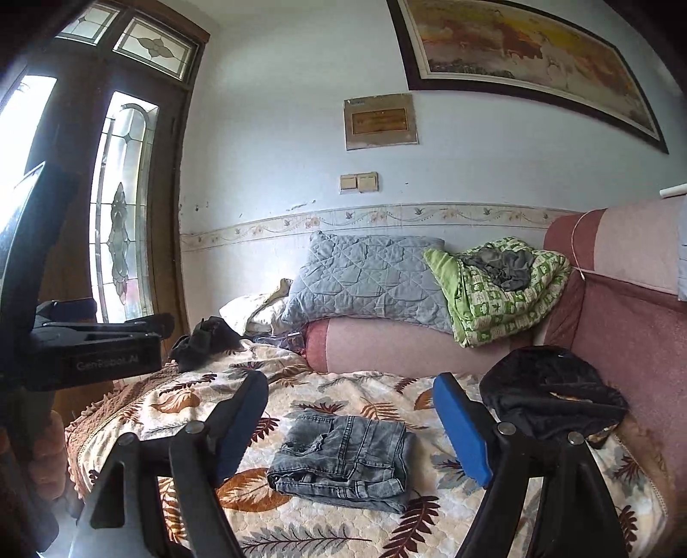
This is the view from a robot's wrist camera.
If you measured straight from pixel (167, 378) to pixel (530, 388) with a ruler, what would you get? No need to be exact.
~43 inches
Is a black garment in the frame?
yes
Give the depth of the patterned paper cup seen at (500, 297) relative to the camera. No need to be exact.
not in view
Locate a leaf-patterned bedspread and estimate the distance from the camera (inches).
(326, 520), 12 inches
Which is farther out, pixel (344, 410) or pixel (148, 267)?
pixel (148, 267)
